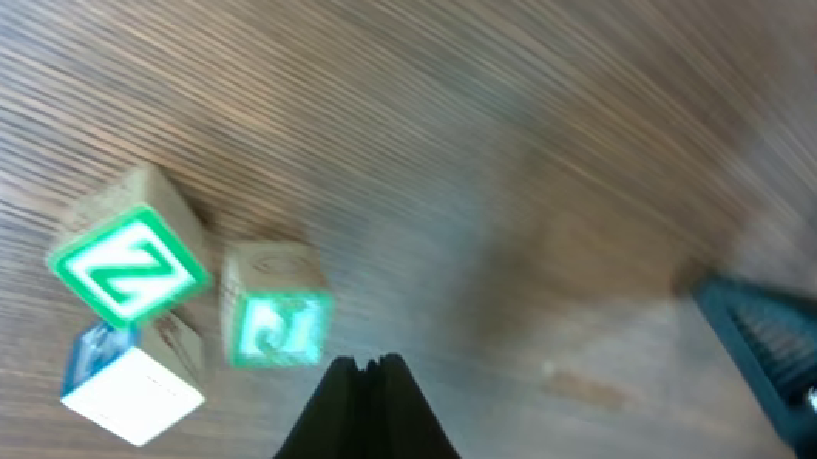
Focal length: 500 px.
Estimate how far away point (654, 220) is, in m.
0.24
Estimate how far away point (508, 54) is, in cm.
17.6
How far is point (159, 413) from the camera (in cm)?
15.9
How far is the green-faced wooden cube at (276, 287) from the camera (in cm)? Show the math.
Physical span ≈ 4.2 cm
Opposite edges: (276, 241), (276, 365)
Span in pixels = 365 - 241 = 124 px
Distance from the camera = focal length * physical span / span in pixels = 500 * 4.2 / 124 = 16.9 cm
